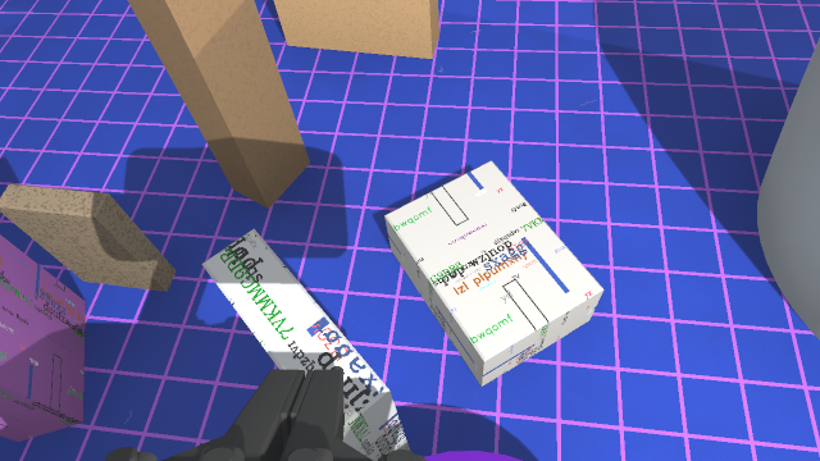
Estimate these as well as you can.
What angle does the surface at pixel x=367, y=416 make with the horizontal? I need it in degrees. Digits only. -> 89
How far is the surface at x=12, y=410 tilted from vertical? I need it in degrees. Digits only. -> 0
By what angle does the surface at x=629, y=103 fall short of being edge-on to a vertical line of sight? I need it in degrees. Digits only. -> 90
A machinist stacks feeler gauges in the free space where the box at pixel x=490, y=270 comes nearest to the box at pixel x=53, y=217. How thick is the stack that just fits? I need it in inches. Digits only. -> 3.8
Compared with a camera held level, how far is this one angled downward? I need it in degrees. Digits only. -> 57
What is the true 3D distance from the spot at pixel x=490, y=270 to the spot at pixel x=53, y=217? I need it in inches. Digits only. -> 6.3
